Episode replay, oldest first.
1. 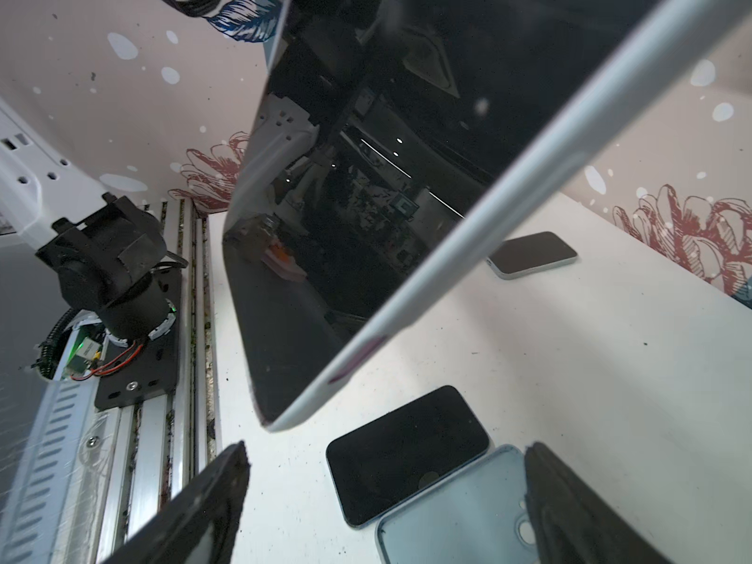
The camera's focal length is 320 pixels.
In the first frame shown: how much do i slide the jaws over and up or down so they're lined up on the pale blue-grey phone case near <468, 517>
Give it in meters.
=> 0.072 meters right, 0.205 meters down
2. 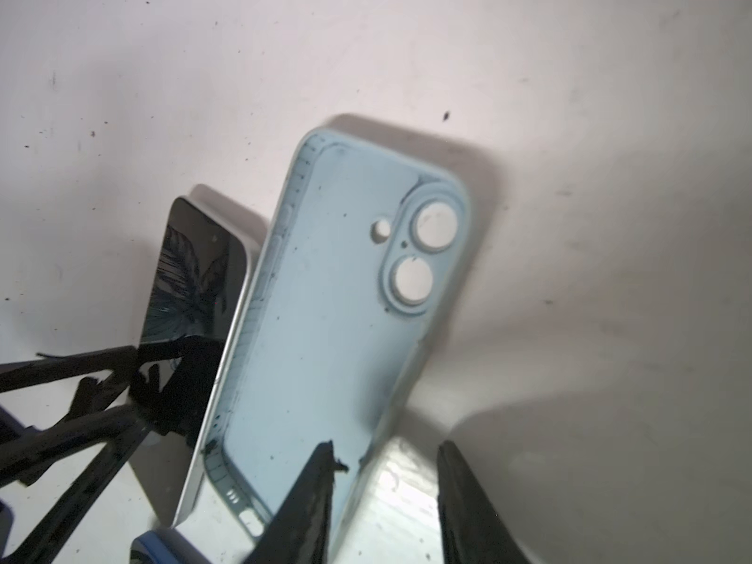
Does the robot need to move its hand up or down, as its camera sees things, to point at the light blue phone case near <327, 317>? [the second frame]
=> Up
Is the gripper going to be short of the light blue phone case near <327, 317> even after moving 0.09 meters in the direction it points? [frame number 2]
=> No
